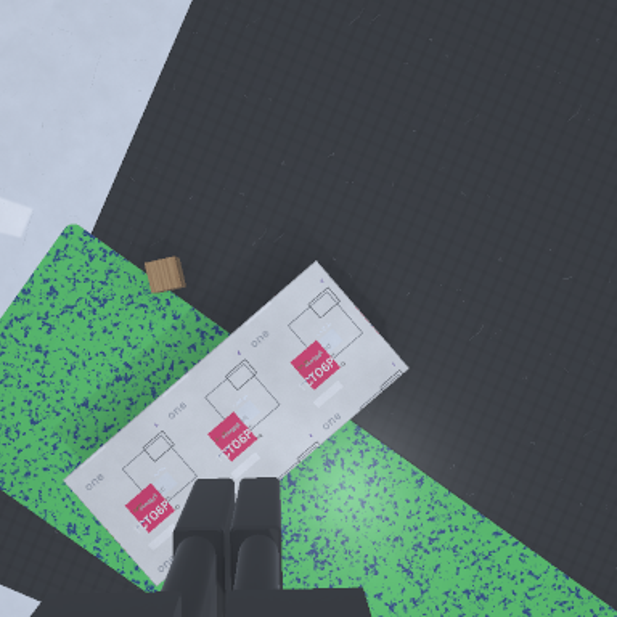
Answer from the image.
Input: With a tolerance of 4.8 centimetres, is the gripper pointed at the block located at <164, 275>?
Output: No
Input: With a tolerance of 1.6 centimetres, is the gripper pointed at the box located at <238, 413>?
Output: No
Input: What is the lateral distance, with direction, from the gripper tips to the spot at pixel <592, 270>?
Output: 27.2 centimetres right
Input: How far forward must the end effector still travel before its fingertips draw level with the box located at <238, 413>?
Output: About 27.9 centimetres
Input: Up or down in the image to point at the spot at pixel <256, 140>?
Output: Up
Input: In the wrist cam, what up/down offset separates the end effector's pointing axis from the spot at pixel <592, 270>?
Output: 7.4 centimetres up
